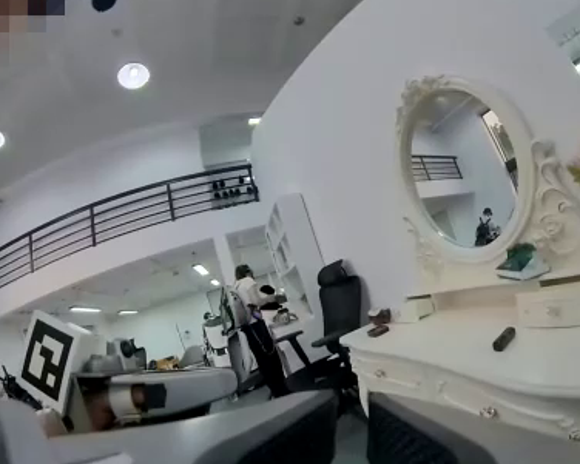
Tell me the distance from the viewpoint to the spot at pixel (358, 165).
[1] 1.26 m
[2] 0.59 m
1
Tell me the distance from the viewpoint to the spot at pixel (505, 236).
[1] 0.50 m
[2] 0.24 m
1
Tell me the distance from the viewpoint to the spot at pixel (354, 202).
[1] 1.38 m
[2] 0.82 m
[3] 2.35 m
1
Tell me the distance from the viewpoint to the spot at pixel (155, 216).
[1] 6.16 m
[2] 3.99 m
2
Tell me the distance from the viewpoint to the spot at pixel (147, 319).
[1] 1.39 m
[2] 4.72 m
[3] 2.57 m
2
